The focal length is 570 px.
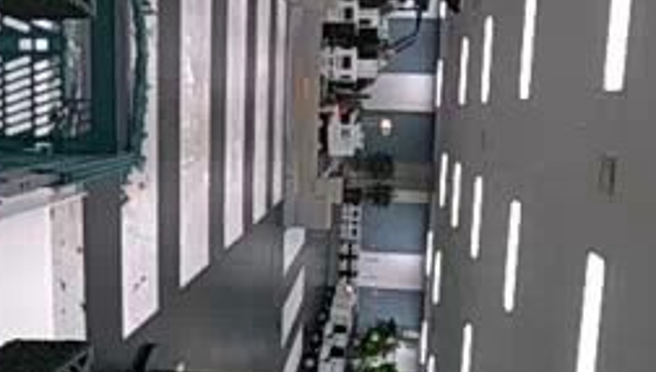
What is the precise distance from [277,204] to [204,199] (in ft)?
8.909

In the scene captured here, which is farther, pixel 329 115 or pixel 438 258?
pixel 438 258

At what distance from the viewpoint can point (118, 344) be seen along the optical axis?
2.462 m

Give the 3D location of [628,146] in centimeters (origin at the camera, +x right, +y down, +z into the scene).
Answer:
(191.2, -25.0, 366.0)

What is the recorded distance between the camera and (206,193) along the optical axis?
3.634 metres

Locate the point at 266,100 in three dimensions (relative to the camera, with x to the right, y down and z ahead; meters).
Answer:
(-0.584, -0.815, 5.329)

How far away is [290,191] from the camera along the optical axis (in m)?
6.789

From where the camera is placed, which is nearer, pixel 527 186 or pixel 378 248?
pixel 527 186

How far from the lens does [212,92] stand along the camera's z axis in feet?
11.972

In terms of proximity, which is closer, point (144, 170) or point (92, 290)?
point (92, 290)

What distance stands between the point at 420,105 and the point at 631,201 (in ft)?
33.842

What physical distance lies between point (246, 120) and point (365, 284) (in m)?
10.195

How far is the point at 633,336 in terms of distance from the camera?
3462 mm

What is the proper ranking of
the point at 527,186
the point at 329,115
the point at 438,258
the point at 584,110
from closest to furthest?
the point at 584,110 → the point at 527,186 → the point at 329,115 → the point at 438,258

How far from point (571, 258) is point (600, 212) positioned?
681mm

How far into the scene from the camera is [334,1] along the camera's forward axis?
6.663 metres

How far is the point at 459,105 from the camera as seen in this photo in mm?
10917

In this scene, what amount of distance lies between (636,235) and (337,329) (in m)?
7.484

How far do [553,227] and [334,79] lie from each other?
4998 mm

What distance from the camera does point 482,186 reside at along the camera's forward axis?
331.82 inches

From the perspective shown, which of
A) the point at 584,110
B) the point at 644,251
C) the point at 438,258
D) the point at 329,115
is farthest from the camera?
the point at 438,258

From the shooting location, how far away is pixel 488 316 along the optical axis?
7.588 metres

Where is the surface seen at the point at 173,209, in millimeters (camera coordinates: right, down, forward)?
(-846, 128, 3049)
